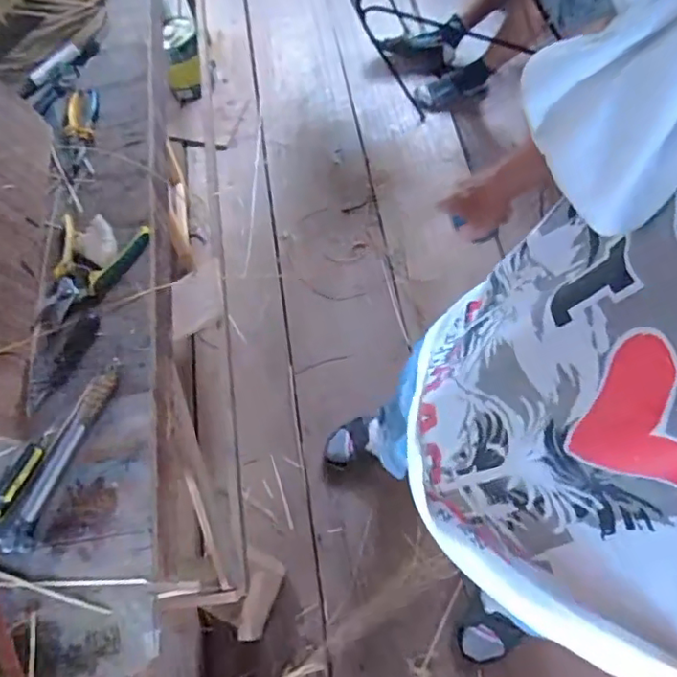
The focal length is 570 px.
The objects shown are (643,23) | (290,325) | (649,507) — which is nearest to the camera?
(643,23)

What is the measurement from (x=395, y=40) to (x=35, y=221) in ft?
4.424

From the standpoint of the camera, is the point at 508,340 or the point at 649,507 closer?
the point at 649,507

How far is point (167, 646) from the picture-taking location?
3.830 feet

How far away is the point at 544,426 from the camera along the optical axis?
1.044 ft

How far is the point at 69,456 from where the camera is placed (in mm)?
678

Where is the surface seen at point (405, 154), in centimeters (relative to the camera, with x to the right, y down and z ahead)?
(19.5, -54.1, 165.5)

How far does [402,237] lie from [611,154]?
131.8 cm

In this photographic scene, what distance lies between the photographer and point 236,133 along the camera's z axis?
5.271 ft

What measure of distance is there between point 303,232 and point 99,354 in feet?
3.064

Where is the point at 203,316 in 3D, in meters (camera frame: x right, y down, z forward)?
(-0.306, -0.052, 1.278)

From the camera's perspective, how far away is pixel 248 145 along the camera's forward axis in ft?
5.260

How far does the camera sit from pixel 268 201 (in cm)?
159.4

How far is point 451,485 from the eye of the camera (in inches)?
16.09

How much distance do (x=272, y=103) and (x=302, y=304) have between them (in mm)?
628

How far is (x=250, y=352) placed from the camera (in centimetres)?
144.3

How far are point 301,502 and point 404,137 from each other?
1066 mm

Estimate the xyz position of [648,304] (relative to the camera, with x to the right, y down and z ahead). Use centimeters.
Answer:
(13.1, -1.5, 25.0)

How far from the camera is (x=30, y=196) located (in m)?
0.796

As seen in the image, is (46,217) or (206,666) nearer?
(46,217)

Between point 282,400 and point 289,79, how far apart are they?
3.200 ft

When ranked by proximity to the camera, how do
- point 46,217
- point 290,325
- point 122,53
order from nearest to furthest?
point 46,217 → point 122,53 → point 290,325

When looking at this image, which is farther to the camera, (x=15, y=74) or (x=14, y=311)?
(x=15, y=74)
